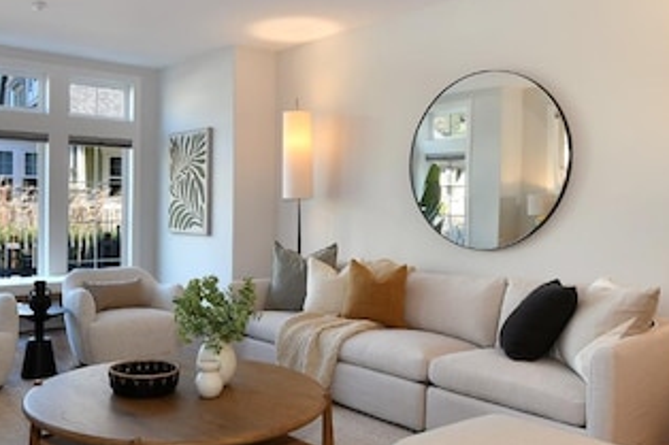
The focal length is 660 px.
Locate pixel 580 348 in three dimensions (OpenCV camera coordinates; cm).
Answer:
(118, 61, 338)

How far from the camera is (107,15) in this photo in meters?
4.92

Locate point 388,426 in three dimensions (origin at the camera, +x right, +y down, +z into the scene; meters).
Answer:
(0.29, 1.16, 3.80)

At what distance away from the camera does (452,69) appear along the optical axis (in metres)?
4.76

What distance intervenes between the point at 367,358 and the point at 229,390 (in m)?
1.11

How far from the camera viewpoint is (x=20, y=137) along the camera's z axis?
6.00 metres

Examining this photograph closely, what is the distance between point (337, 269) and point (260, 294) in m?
0.61

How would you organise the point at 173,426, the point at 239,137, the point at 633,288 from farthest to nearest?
the point at 239,137 → the point at 633,288 → the point at 173,426

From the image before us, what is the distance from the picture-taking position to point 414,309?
4.47 m

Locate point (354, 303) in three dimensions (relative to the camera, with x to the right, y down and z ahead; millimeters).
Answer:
(118, 542, 4449)

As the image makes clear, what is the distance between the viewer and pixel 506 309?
403 cm

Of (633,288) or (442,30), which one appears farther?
(442,30)

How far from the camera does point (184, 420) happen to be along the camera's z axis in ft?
8.75

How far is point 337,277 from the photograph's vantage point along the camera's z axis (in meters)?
4.65

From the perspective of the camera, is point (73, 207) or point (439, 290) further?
point (73, 207)

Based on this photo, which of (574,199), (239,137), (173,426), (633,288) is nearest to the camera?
(173,426)

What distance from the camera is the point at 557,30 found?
13.8 feet

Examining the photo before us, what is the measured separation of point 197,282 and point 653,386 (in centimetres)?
215

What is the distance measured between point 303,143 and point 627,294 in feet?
9.32

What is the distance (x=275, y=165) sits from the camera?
6169mm

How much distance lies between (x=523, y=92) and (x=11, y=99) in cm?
457

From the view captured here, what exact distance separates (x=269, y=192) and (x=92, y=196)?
1939 mm

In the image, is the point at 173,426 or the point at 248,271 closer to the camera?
the point at 173,426
